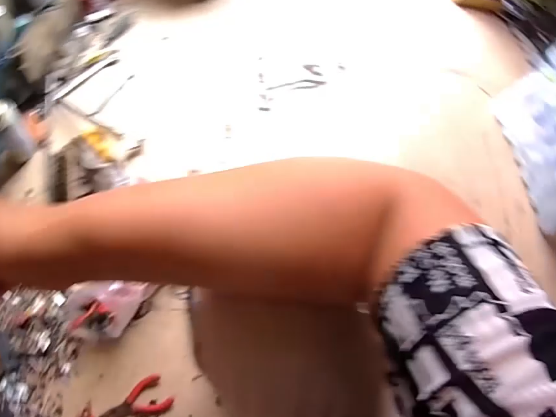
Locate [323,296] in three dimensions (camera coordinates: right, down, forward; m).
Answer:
(0.026, 0.050, 0.222)

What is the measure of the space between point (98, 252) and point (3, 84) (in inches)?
26.57

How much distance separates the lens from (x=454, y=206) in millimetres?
228

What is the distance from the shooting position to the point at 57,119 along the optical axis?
0.718 metres

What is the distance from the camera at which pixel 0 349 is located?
0.561 meters

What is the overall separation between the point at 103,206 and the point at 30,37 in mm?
695

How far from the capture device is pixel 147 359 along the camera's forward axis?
643 millimetres

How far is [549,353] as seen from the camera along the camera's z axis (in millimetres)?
123

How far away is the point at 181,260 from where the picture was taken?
0.207 m

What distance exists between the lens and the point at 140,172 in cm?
73.8

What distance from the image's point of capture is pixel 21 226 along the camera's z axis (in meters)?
0.190

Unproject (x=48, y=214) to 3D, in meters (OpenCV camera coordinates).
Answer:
(-0.128, 0.002, 0.197)

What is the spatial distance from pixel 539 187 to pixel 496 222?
0.166m

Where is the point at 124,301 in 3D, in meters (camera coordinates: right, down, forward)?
(-0.227, 0.137, 0.548)

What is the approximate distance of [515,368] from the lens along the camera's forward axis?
0.126 m

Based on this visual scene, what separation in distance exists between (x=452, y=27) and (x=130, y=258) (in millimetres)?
1260
